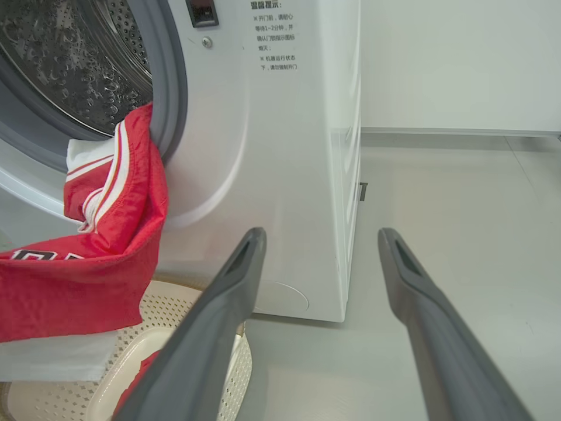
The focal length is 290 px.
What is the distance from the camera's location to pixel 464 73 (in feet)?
2.27

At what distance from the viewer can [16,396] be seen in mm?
345

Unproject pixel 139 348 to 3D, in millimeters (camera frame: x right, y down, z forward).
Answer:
(-243, 238, 498)

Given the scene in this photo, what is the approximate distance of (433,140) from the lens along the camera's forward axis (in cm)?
91.1

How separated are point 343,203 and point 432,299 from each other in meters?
0.29

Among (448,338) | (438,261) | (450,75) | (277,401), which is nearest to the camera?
(448,338)

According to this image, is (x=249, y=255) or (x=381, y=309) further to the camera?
(x=381, y=309)

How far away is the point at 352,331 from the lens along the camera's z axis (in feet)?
1.53

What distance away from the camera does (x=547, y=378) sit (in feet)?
1.13

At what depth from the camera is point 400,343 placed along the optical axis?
1.421ft

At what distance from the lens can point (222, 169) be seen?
0.32m

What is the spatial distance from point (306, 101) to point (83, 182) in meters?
0.28

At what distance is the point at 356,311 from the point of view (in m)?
0.49

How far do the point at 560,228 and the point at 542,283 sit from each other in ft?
0.58

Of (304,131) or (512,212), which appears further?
(512,212)

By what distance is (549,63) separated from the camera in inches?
24.32

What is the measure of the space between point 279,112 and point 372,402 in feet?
1.32

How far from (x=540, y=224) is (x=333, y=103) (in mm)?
622

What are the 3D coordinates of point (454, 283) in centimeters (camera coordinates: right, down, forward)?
(32.8, 13.7, 49.7)

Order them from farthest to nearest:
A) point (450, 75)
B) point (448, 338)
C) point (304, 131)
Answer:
1. point (450, 75)
2. point (304, 131)
3. point (448, 338)

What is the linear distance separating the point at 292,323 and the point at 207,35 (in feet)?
1.43

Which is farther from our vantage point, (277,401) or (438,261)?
(438,261)

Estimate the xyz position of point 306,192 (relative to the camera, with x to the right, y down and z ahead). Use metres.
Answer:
(0.026, -0.018, 0.294)
